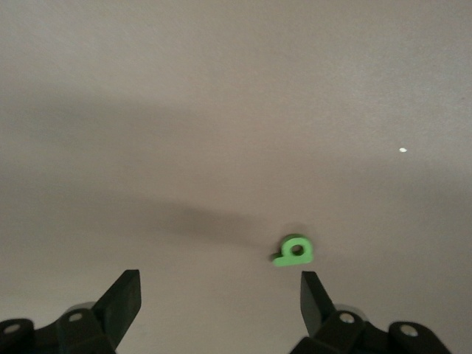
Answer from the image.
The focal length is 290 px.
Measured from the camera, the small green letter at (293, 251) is 24.1 centimetres away.
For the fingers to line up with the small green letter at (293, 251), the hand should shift 5.6 centimetres right.
